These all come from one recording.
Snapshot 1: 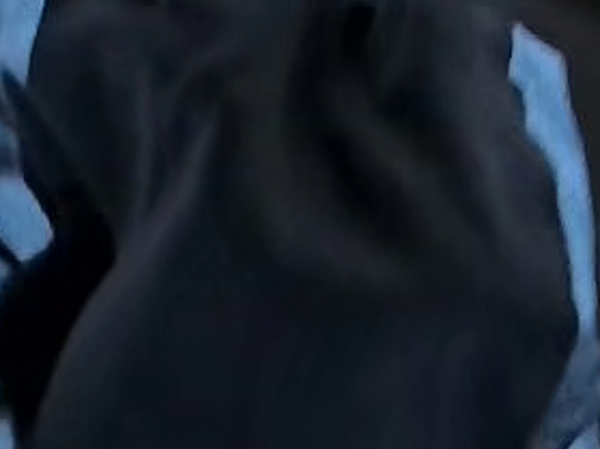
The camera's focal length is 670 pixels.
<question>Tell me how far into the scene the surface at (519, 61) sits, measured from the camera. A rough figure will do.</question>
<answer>14 centimeters</answer>
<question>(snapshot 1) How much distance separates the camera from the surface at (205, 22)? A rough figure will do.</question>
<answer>12 centimeters</answer>
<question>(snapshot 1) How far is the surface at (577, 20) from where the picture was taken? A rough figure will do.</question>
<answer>6 centimeters</answer>
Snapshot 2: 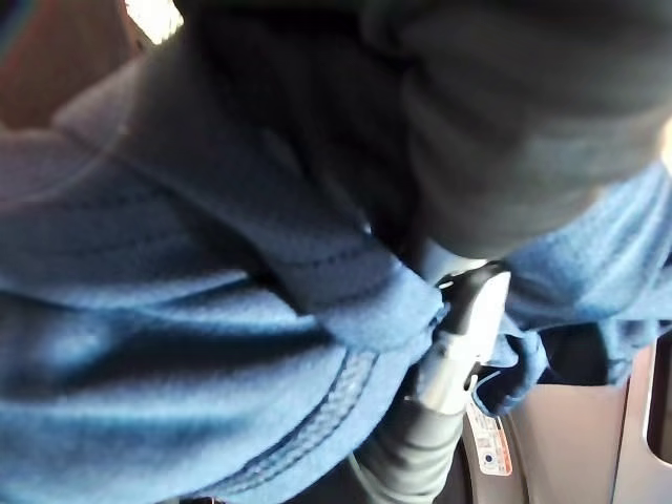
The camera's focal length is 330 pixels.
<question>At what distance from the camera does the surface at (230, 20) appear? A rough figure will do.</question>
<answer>7 centimeters</answer>
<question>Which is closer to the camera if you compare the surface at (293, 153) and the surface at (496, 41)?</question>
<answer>the surface at (496, 41)</answer>
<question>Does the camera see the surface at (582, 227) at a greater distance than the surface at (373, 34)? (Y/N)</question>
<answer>Y</answer>
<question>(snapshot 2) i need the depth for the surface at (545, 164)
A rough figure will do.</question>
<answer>6 centimeters</answer>
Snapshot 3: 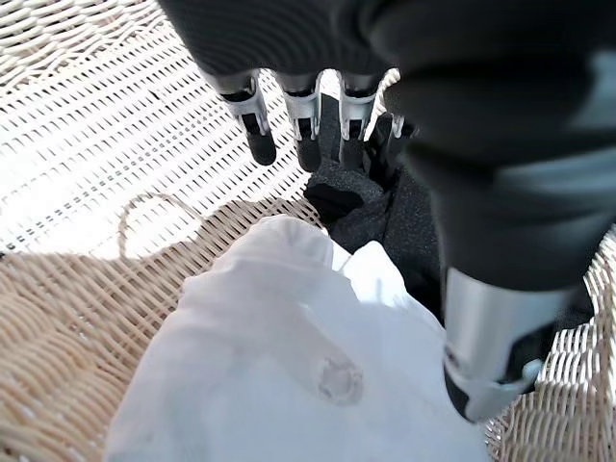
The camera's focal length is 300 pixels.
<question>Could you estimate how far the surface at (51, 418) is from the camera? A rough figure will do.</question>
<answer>12 centimeters</answer>
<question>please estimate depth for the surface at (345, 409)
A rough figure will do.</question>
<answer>12 centimeters</answer>
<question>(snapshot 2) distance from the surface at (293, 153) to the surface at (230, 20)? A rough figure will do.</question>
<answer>3 centimeters</answer>
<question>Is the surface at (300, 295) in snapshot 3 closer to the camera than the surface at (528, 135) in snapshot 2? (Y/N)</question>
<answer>N</answer>
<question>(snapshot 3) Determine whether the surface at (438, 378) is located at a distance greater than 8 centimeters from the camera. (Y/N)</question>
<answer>Y</answer>
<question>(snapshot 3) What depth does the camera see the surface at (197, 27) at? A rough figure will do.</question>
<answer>7 centimeters</answer>
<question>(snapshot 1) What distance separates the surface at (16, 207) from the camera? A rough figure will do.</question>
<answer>12 centimeters</answer>
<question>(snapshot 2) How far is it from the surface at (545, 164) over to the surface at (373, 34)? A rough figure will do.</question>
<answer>4 centimeters</answer>
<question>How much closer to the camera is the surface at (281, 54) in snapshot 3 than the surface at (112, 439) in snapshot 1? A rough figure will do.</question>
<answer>2 centimeters</answer>
